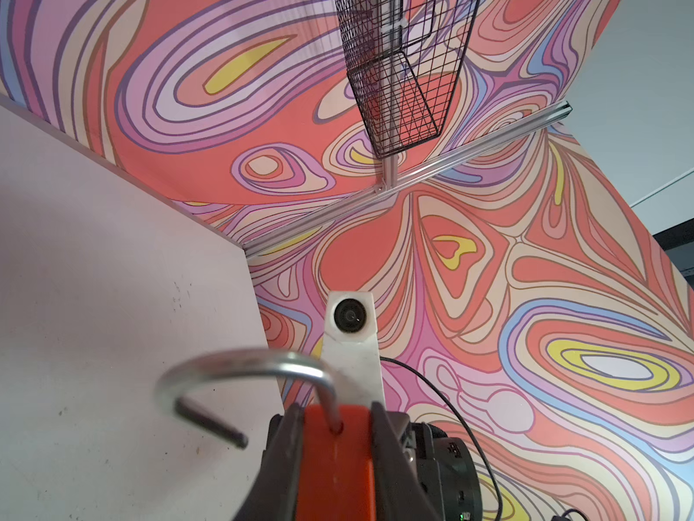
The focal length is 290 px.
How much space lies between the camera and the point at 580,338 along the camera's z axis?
67.9 centimetres

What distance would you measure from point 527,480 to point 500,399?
0.488ft

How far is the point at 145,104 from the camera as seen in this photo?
392 mm

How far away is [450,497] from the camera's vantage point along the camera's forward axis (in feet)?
0.732

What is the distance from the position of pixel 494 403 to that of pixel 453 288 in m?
0.252

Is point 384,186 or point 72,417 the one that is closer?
point 72,417

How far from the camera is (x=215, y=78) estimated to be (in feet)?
1.335

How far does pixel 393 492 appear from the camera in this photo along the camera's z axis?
62 millimetres

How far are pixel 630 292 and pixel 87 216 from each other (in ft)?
3.344

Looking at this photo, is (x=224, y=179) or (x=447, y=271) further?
(x=447, y=271)

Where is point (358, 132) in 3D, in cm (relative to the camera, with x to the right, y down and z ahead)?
(2.3, -25.9, 62.7)

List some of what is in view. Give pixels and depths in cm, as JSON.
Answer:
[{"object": "orange padlock", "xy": [335, 460], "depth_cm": 7.8}]

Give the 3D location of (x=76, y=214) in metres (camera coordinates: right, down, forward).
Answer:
(-0.326, -0.052, 0.331)

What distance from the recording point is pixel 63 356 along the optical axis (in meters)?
0.265

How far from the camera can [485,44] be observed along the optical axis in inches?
21.93

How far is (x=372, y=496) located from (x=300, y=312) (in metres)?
0.738

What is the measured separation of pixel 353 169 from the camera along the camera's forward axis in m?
0.736

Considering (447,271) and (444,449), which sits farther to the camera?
(447,271)
